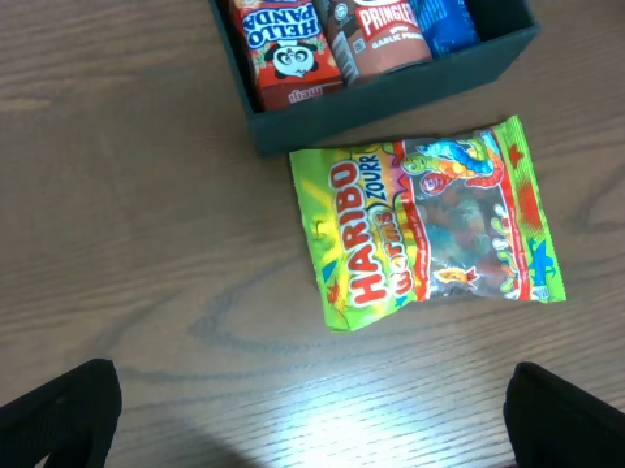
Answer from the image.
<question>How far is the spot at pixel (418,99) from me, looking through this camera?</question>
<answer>Roughly 32.8 cm</answer>
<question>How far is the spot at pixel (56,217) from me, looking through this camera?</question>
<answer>Roughly 33.7 cm</answer>
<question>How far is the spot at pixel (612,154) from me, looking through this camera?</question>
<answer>Roughly 34.1 cm</answer>
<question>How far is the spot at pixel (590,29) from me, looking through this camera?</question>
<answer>Roughly 35.4 cm</answer>
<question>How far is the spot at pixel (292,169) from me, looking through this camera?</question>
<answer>Roughly 32.5 cm</answer>
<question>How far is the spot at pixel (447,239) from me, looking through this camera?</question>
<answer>Roughly 29.8 cm</answer>
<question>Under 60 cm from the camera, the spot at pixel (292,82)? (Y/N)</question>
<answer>Y</answer>
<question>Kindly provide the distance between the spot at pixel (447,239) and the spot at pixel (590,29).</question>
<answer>Roughly 23.2 cm</answer>
